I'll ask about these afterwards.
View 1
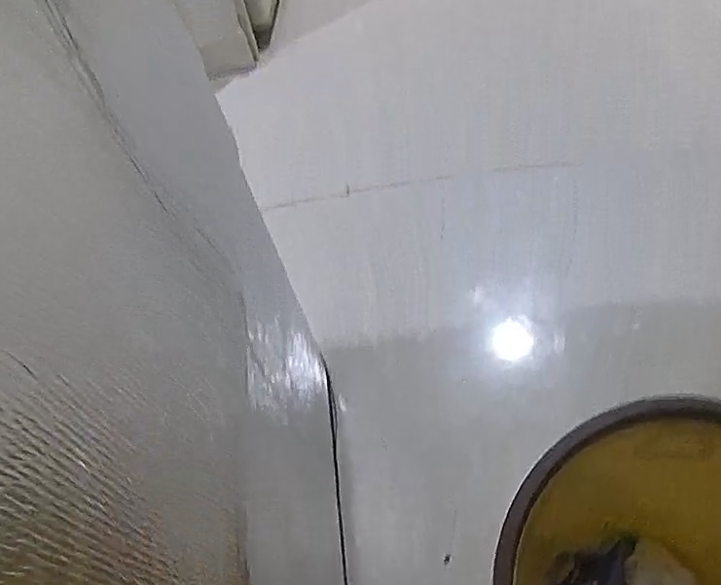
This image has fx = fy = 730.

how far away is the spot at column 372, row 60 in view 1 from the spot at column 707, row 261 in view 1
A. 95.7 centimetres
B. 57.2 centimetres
B
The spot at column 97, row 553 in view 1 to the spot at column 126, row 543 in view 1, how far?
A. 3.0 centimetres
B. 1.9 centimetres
B
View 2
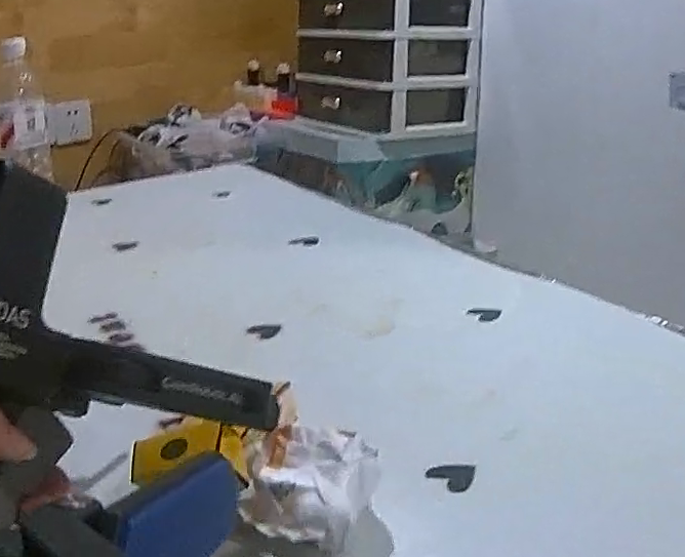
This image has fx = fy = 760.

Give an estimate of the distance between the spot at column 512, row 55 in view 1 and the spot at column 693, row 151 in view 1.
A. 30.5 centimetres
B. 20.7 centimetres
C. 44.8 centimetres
A
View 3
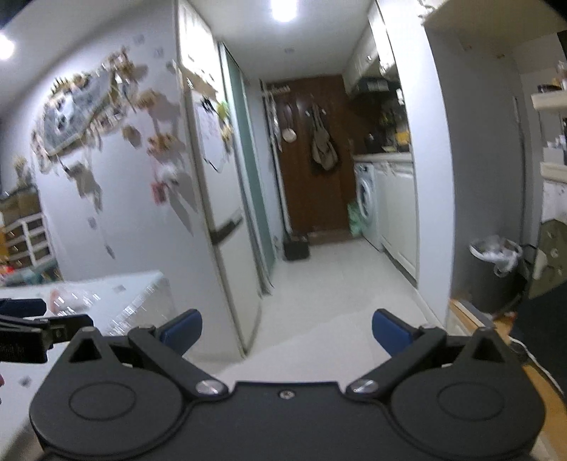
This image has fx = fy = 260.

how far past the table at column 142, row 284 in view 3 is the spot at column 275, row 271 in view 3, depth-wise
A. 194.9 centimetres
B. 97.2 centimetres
A
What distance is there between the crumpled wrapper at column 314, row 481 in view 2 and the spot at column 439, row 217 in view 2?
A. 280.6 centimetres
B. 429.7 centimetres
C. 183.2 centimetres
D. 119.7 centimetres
D
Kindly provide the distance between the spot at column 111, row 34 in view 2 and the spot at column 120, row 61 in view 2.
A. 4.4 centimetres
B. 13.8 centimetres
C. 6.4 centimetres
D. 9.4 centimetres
C
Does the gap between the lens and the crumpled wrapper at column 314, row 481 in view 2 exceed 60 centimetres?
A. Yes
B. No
B
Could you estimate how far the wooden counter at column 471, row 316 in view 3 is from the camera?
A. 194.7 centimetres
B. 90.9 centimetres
B
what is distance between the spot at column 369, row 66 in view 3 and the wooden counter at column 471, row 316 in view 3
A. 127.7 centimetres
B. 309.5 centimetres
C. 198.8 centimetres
C
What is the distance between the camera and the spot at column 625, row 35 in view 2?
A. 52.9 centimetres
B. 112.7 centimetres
B
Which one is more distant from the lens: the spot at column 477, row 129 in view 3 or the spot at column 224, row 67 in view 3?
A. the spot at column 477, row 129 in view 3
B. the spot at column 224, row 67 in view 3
B
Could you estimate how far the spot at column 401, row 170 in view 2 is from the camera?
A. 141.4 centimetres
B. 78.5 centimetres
A
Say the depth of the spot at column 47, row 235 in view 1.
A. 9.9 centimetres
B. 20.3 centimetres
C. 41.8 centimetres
B
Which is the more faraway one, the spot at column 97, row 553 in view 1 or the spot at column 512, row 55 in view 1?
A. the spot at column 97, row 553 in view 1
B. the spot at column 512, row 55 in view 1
B
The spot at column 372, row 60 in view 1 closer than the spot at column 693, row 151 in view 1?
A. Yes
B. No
B
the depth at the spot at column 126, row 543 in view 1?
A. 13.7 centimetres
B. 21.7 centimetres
B
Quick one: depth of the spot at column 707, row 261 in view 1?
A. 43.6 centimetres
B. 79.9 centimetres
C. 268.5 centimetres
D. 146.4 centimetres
B
